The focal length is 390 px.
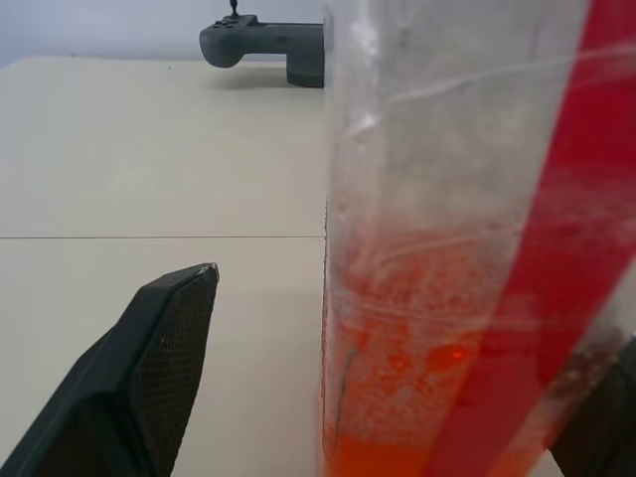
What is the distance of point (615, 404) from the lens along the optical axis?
0.201 feet

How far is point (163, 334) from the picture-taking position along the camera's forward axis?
0.07 m

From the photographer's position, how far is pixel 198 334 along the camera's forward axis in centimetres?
8.3

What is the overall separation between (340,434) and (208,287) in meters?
0.04

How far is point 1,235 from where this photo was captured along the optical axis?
20.5 cm

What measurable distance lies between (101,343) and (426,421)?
55 millimetres

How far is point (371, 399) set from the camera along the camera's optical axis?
6.3 cm

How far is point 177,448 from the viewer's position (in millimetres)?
71

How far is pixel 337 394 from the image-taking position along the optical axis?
0.07 metres

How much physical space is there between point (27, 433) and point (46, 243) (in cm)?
17.7

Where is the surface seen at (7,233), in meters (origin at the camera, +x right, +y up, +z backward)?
(-0.165, 0.004, -0.206)

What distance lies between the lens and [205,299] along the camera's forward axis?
0.09 meters

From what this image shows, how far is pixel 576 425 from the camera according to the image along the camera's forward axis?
0.07 meters

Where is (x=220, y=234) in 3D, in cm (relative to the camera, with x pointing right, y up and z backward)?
(-5.2, 0.4, -20.7)

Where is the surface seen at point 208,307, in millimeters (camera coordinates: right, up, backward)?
(-26, -16, -92)

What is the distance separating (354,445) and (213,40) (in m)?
0.39
